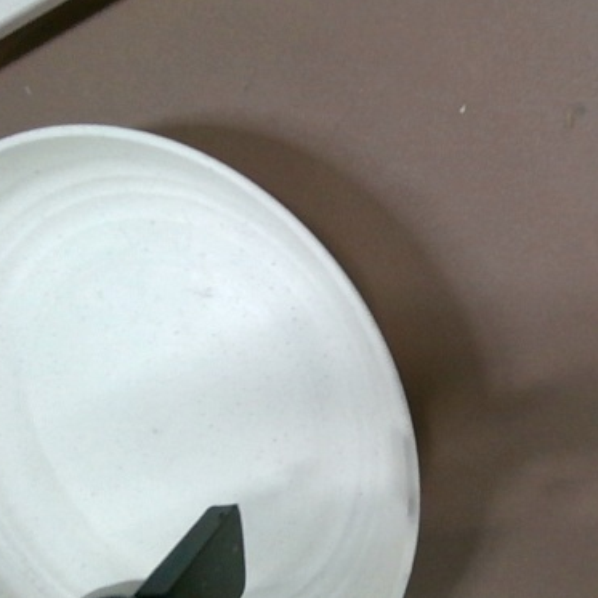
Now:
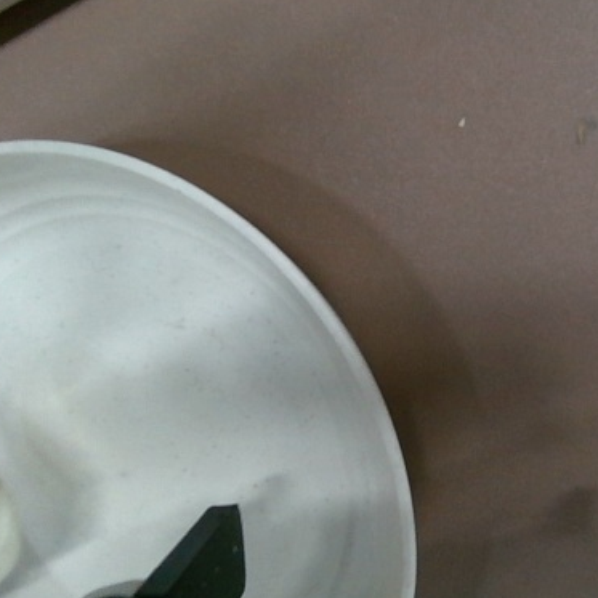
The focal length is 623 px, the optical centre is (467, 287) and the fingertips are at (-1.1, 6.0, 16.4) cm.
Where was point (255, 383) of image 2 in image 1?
[276, 348]
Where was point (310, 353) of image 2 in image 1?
[327, 321]
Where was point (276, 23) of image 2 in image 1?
[295, 19]
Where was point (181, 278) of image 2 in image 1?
[209, 251]
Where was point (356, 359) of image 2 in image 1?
[373, 333]
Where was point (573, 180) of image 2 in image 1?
[562, 160]
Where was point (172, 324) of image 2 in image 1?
[200, 293]
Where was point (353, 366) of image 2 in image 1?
[370, 340]
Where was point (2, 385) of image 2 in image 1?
[45, 351]
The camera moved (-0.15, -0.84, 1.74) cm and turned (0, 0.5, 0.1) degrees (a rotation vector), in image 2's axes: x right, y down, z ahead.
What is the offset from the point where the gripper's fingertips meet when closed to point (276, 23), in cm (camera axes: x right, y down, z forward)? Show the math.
In image 1: (295, 19)
Lens distortion: small
With the camera's turn undone = (295, 19) rotated by (0, -0.5, -0.1) degrees = (289, 19)
Parallax in x = 289 - 276 = 13 px
Pixels from centre = 289 - 467 = -178 px
Depth = (focal length × move right - pixels from centre × move ahead) / parallax = (623 × (-0.15) - (-178) × 1.74) / 13 = (-93.45 - (-309.72)) / 13 = 216.27 / 13 = 16.6 cm
Right of the camera = (x - centre x) × depth / focal length = (276 - 467) × 16.6 / 623 = -5.1 cm
Down from the camera = (y - centre y) × depth / focal length = (23 - 287) × 16.6 / 623 = -7.0 cm
Offset = (right, down, depth) - fingertips = (-5.1, -7.0, 16.6) - (-1.1, 6.0, 16.4) = (-4.0, -13.0, 0.2) cm
Between the fingers? no
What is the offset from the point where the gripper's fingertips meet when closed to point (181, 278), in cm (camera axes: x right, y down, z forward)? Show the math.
In image 1: (209, 251)
Lens distortion: small
With the camera's turn undone = (209, 251) rotated by (0, -0.5, -0.1) degrees = (203, 251)
Parallax in y = 251 - 278 = -27 px
Pixels from centre = 251 - 287 = -36 px
Depth = (focal length × move down - pixels from centre × move ahead) / parallax = (623 × (-0.84) - (-36) × 1.74) / (-27) = (-523.32 - (-62.64)) / (-27) = -460.68 / (-27) = 17.1 cm
Right of the camera = (x - centre x) × depth / focal length = (181 - 467) × 17.1 / 623 = -7.9 cm
Down from the camera = (y - centre y) × depth / focal length = (278 - 287) × 17.1 / 623 = -0.2 cm
Offset = (right, down, depth) - fingertips = (-7.9, -0.2, 17.1) - (-1.1, 6.0, 16.4) = (-6.8, -6.2, 0.7) cm
Between the fingers? no
